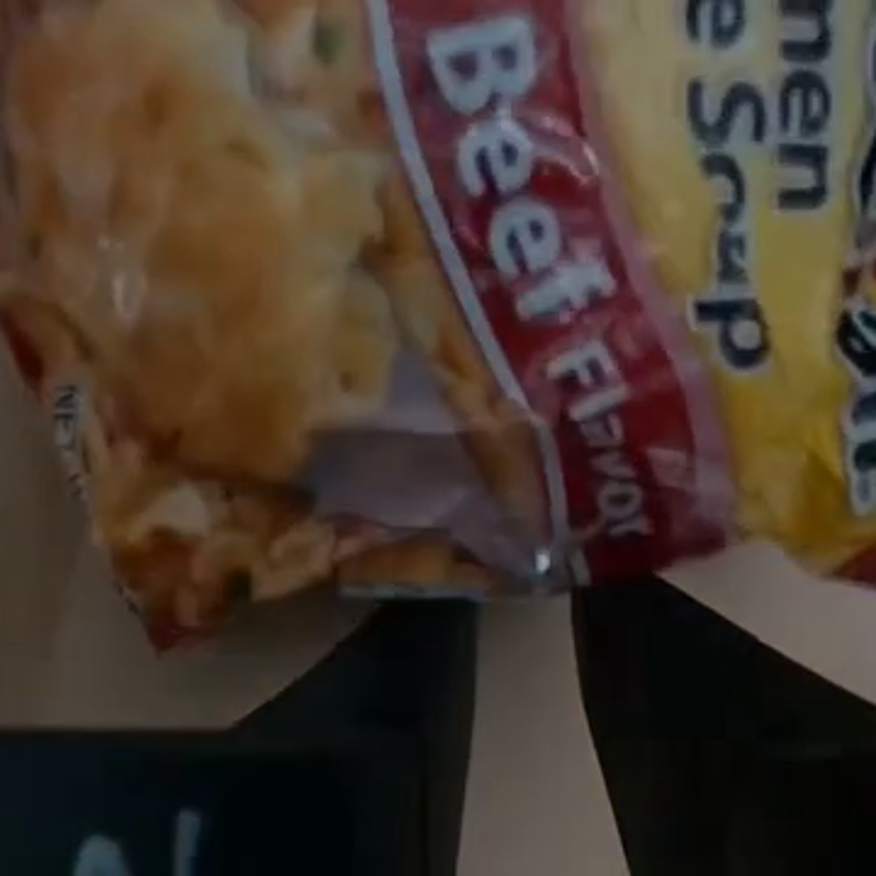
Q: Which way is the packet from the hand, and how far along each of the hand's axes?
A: 11 mm left, then 45 mm up, then 35 mm back
